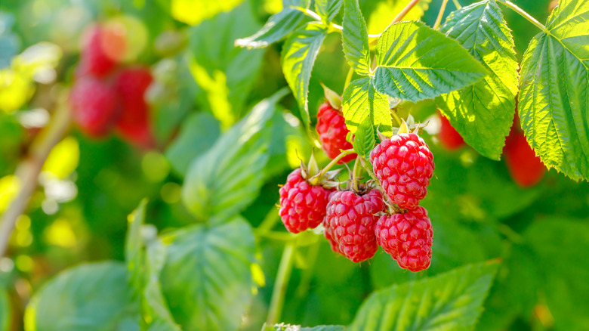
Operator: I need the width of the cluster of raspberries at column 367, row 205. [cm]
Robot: 5
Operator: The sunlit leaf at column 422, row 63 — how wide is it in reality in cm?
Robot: 2
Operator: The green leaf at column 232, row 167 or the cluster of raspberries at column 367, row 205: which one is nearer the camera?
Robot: cluster of raspberries
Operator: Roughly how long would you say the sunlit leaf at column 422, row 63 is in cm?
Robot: 3
